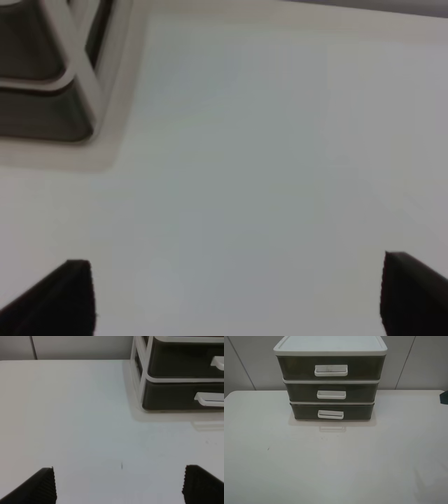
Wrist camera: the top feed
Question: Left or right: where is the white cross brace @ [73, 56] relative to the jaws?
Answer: For the white cross brace @ [73, 56], it's left.

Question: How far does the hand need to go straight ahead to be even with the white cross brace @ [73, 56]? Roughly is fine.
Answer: Approximately 10 in.

